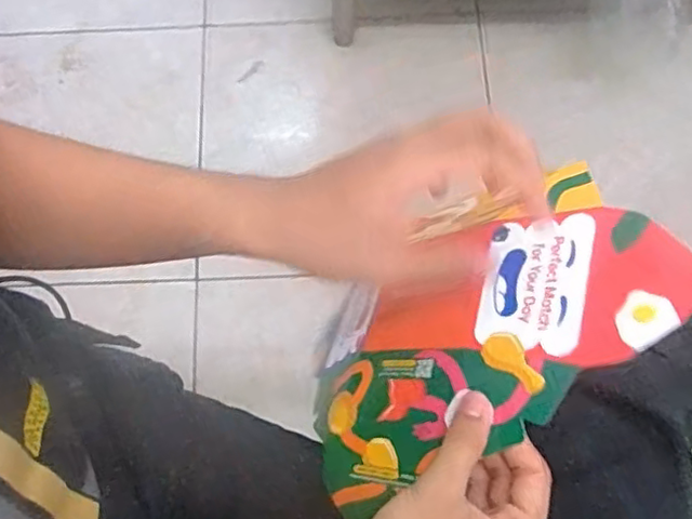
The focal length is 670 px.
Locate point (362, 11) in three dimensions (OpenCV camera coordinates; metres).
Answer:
(0.030, -0.513, 1.455)

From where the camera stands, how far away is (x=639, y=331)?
348 millimetres

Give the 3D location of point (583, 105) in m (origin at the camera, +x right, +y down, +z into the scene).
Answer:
(0.476, -0.307, 1.422)

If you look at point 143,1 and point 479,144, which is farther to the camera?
point 143,1

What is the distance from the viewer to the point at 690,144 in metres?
1.398

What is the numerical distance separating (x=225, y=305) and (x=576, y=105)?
819 millimetres

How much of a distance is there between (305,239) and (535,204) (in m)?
0.148

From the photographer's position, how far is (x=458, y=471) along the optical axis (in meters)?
0.341

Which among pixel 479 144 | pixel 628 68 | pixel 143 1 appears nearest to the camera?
pixel 479 144

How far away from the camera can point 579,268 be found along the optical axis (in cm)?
38.5

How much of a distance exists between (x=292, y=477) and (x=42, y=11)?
4.891ft

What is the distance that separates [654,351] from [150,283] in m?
1.026

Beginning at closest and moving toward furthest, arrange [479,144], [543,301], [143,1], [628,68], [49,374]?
[479,144] → [543,301] → [49,374] → [628,68] → [143,1]

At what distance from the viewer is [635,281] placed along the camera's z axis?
1.188 feet

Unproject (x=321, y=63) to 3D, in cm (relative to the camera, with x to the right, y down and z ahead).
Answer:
(-5.8, -42.5, 151.1)

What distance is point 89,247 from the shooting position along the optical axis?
0.382m

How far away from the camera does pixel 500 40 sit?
1.470 m

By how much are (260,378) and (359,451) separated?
81.1cm

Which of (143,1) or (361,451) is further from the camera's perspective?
(143,1)

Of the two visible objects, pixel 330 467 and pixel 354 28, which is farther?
pixel 354 28

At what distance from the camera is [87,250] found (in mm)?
385

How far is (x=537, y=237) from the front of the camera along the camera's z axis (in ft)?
1.338

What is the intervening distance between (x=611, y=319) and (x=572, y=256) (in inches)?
1.88
